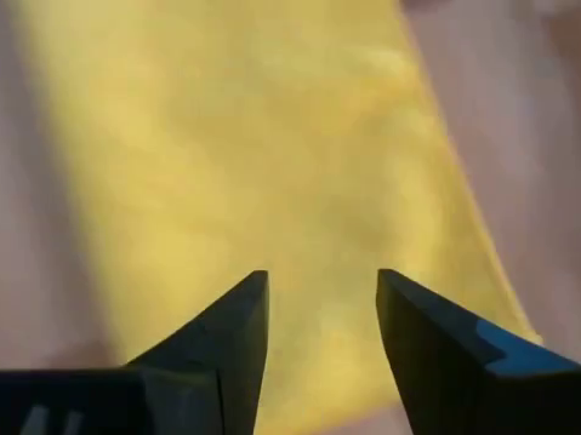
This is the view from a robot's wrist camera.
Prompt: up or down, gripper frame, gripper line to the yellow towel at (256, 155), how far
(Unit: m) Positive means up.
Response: +0.022

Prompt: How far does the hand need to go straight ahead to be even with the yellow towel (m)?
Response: 0.071

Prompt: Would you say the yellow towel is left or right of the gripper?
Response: left

